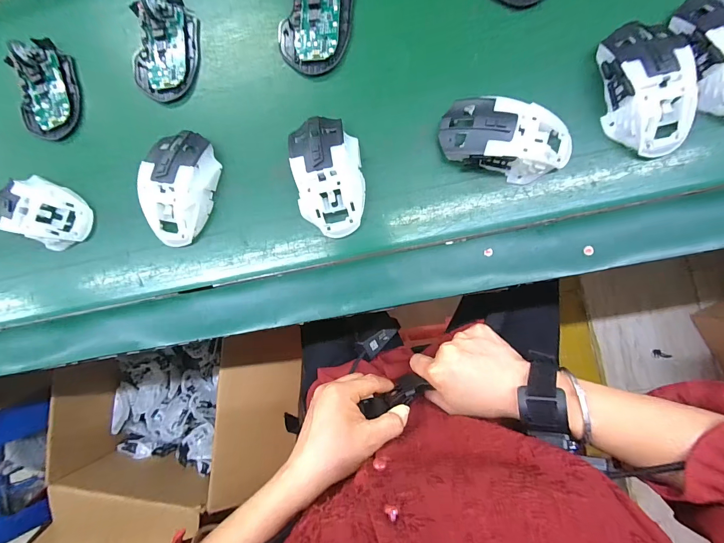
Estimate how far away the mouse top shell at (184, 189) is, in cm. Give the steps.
Edge pixels: (182, 130), (182, 247)
Physical size ~ 11.8 cm
Apparent size = 247 - 130 = 117 px
Focal length ~ 340 px
Distance = focal length * physical size / apparent size = 340 * 11.8 / 117 = 34.3 cm
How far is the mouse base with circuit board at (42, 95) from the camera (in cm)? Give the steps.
Edge pixels: (32, 39), (64, 140)
Physical size ~ 12.0 cm
Apparent size = sqrt((64 - 32)**2 + (140 - 39)**2) = 106 px
Distance = focal length * physical size / apparent size = 340 * 12.0 / 106 = 38.5 cm
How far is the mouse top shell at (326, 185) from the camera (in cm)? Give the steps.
Edge pixels: (317, 116), (338, 238)
Physical size ~ 11.8 cm
Apparent size = sqrt((338 - 317)**2 + (238 - 116)**2) = 124 px
Distance = focal length * physical size / apparent size = 340 * 11.8 / 124 = 32.4 cm
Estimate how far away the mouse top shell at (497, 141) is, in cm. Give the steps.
Edge pixels: (443, 114), (568, 162)
Physical size ~ 12.0 cm
Apparent size = sqrt((568 - 443)**2 + (162 - 114)**2) = 134 px
Distance = focal length * physical size / apparent size = 340 * 12.0 / 134 = 30.4 cm
